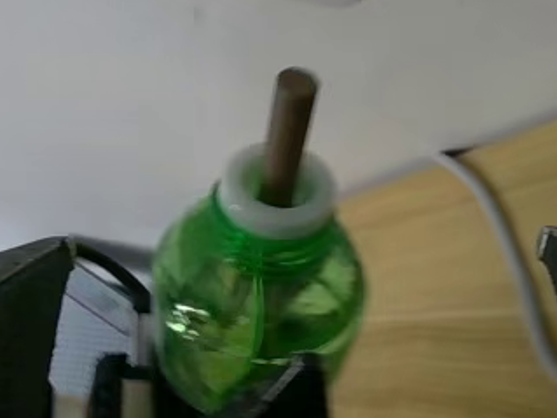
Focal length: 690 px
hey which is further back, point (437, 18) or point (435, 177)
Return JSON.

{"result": "point (435, 177)"}

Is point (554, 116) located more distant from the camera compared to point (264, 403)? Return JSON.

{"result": true}

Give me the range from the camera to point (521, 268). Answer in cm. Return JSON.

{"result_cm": 37.9}

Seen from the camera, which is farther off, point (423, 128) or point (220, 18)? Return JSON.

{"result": "point (423, 128)"}

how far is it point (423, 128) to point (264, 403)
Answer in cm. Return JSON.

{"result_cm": 31.0}

